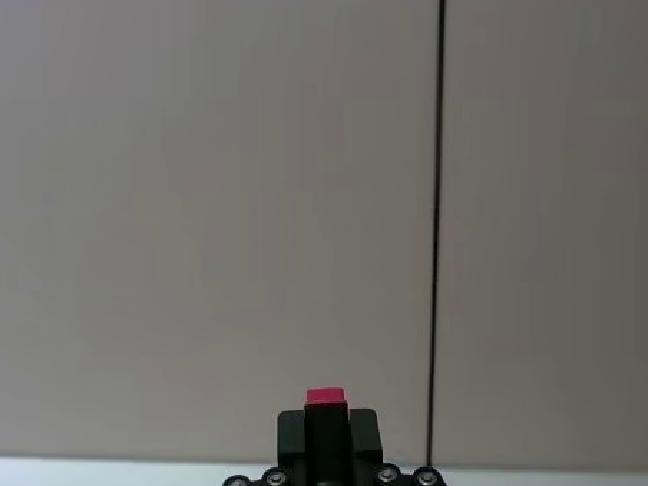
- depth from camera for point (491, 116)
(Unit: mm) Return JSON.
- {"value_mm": 414}
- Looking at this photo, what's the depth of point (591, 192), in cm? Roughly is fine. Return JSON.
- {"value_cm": 44}
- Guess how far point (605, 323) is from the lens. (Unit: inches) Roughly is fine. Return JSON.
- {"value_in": 19}
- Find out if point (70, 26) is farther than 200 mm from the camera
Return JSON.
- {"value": true}
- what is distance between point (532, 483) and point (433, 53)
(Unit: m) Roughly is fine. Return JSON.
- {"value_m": 0.37}
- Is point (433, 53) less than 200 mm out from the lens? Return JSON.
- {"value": false}
